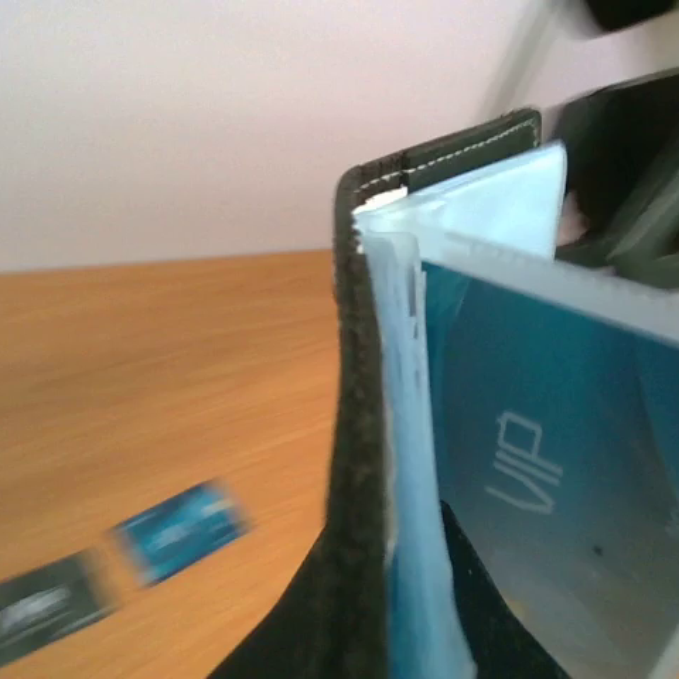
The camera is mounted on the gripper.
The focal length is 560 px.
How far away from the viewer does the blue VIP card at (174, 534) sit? about 42.3 centimeters
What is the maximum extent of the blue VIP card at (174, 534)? about 8.5 centimeters
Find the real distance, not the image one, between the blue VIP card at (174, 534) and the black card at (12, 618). about 11.0 centimeters
